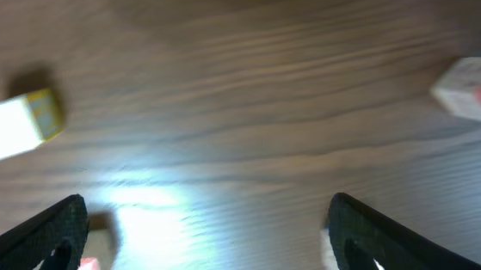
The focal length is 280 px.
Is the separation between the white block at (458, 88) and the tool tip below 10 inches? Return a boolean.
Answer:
true
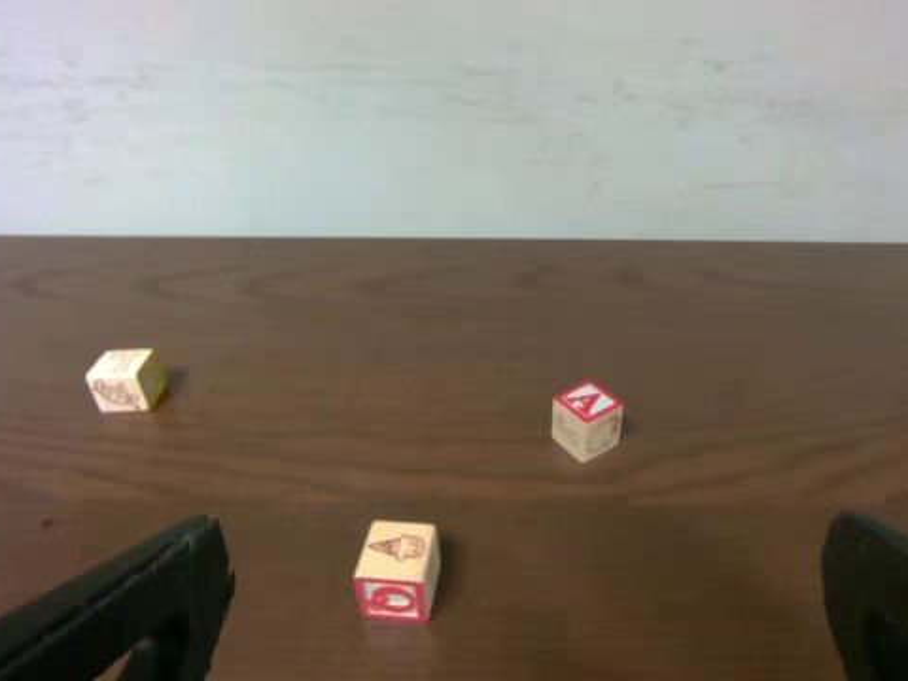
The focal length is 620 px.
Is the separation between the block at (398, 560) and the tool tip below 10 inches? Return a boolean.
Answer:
true
